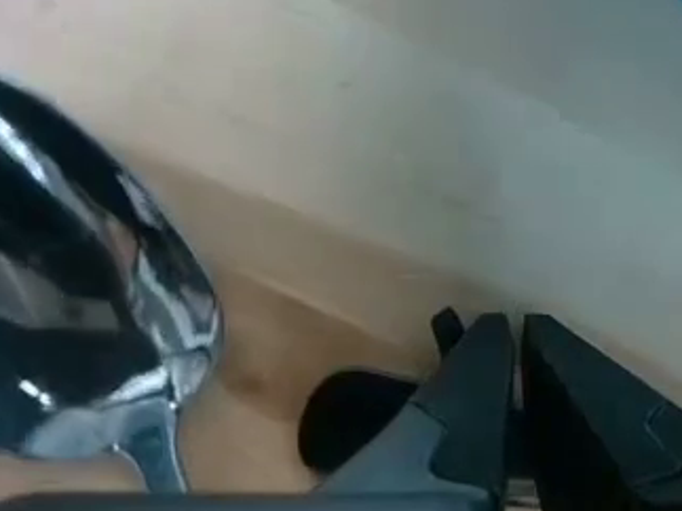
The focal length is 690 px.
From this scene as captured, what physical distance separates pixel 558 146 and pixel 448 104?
0.061ft

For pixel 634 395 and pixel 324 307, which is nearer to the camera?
pixel 634 395

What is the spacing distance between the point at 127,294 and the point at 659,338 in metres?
0.080

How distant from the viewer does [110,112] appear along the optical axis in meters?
0.110

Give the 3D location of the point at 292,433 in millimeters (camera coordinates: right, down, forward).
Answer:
(-7, 27, 110)

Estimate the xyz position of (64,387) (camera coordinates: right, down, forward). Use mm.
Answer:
(-36, 17, 99)

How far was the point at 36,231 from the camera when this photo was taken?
0.309 ft

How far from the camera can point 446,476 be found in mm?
61

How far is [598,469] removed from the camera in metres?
0.068

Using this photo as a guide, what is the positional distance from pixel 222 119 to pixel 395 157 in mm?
27

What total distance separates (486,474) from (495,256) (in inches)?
2.00

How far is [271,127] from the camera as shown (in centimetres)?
10.8

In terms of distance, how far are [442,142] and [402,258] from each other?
19mm

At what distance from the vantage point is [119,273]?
0.319 feet

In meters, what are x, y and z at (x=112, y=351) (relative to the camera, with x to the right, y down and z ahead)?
(-0.030, 0.013, 0.099)

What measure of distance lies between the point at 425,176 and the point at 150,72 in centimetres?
4.4

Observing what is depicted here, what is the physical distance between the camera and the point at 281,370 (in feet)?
0.360

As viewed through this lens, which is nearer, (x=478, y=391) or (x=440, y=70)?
(x=478, y=391)

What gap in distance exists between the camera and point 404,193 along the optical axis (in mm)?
107

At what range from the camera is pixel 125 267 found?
0.097 meters
